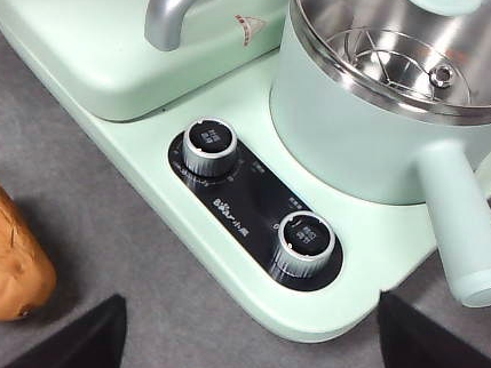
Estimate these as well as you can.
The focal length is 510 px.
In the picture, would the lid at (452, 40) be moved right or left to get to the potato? left
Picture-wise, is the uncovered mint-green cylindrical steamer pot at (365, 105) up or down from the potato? up
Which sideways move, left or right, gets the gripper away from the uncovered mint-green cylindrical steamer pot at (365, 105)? left
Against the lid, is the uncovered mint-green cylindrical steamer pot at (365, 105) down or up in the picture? down
